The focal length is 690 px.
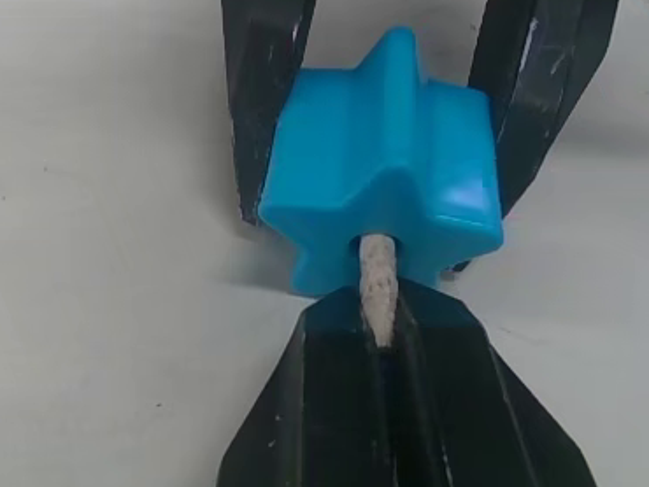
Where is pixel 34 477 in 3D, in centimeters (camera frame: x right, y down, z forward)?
(-3.7, 3.0, 8.7)

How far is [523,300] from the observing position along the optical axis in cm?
11.3

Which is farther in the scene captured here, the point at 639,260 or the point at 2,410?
the point at 639,260

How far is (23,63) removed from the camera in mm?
132

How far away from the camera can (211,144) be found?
0.408 ft

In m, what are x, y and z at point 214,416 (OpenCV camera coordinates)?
(-0.015, 0.024, 0.095)

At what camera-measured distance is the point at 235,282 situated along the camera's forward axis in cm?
10.8

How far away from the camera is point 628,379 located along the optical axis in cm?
10.7

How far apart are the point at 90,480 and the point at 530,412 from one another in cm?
5.6

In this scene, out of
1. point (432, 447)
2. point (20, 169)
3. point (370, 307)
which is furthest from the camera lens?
point (20, 169)

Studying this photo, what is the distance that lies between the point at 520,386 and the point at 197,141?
0.250 ft

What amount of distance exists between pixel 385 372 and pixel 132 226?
2.11 inches

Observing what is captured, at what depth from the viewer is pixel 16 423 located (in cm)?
9.1

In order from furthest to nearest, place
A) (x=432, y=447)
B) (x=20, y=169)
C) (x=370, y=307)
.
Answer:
(x=20, y=169), (x=370, y=307), (x=432, y=447)

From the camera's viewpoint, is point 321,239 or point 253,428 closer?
point 253,428

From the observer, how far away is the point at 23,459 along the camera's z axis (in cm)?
8.8

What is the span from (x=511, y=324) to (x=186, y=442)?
53 millimetres

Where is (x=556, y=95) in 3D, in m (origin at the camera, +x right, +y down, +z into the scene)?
(0.034, -0.022, 0.102)

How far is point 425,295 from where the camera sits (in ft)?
0.294

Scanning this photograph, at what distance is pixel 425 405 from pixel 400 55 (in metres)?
0.052

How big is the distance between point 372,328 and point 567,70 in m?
0.050

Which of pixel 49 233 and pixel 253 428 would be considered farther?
pixel 49 233

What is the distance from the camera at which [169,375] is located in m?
0.097
